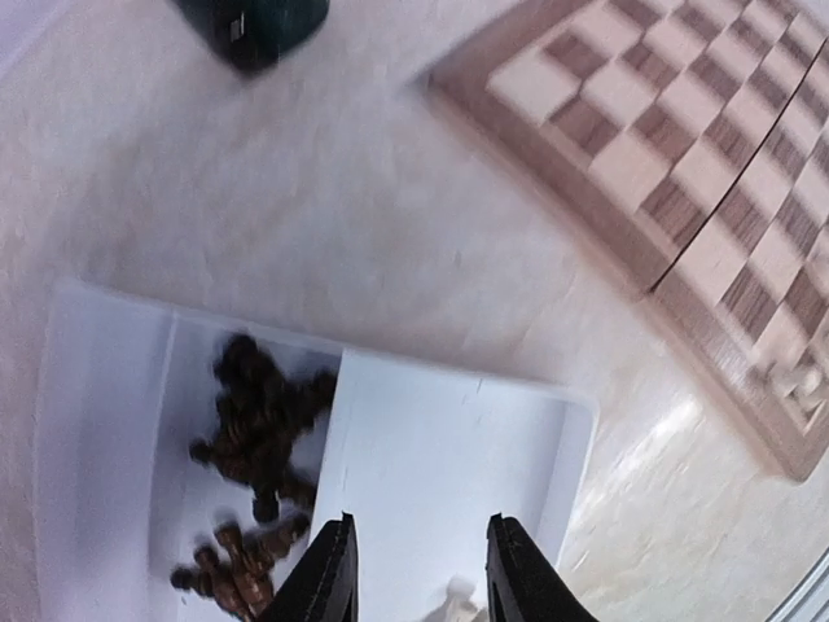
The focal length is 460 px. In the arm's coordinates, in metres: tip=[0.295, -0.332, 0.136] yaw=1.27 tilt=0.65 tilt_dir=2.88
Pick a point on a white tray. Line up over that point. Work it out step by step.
White tray: pixel (430, 450)
Going straight down, the gripper lands at: (429, 468)
Gap right in the image ≈ 0.000 m
Gap up in the image ≈ 0.009 m
Image right, in the arm's axes = (cos(yaw), sin(yaw)) = (cos(1.27), sin(1.27)) = (0.296, 0.955)
Image up, in the arm's axes = (-sin(yaw), cos(yaw)) = (-0.955, 0.296)
Move = gap right × image right + gap up × image up = 0.000 × (0.296, 0.955) + 0.009 × (-0.955, 0.296) = (-0.009, 0.003) m
Target = tip + move = (0.295, -0.332) + (-0.009, 0.003) = (0.286, -0.329) m
Distance to move = √((-0.009)² + 0.003²) = 0.009 m
Already lined up (within 0.02 m)? 0.009 < 0.02, so yes
